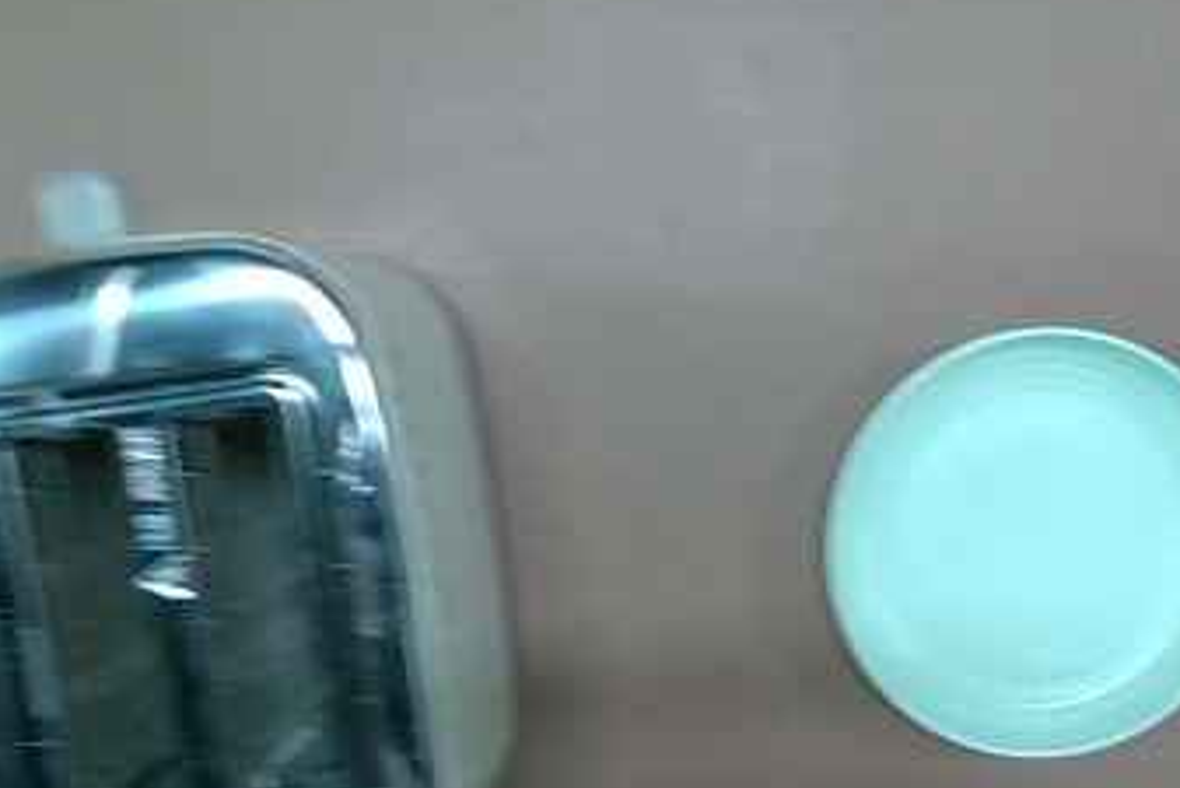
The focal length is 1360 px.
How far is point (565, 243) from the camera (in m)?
0.61
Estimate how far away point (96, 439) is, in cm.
44.2
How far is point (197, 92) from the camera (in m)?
0.59
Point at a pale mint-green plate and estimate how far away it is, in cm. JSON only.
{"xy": [1045, 499], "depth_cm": 63.2}
